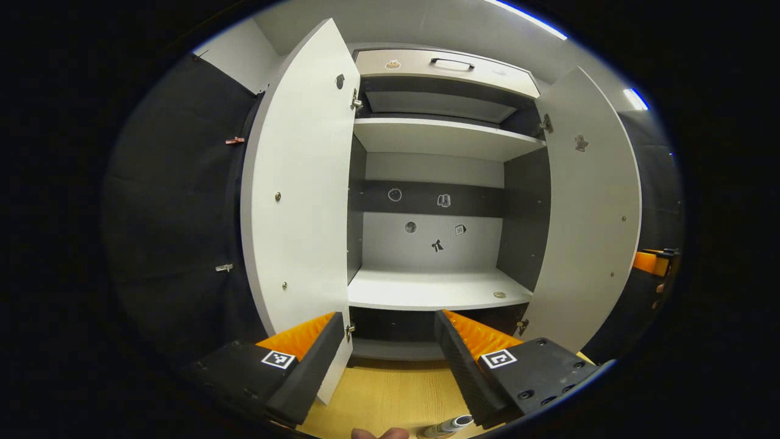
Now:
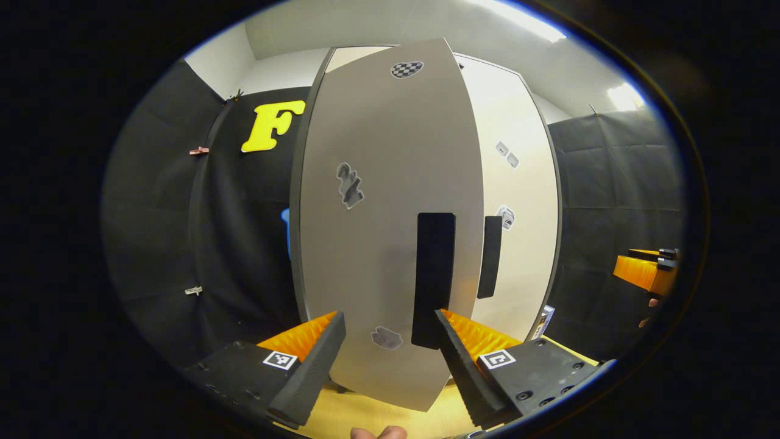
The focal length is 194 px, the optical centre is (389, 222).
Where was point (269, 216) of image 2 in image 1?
hidden
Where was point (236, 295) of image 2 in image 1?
hidden
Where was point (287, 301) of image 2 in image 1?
hidden
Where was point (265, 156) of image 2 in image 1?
hidden
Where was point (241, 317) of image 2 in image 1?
hidden
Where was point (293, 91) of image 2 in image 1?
hidden
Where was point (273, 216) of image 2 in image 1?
hidden
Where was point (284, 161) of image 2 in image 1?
hidden
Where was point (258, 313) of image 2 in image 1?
hidden
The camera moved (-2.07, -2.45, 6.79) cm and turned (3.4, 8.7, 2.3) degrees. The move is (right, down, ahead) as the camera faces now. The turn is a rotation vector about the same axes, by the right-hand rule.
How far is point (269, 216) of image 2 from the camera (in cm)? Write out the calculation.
Same point in image 1: hidden, so can't triangulate
Depth by eye ≈ 71.6 cm
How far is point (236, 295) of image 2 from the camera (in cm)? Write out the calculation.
Same point in image 1: hidden, so can't triangulate
Depth by eye ≈ 63.7 cm
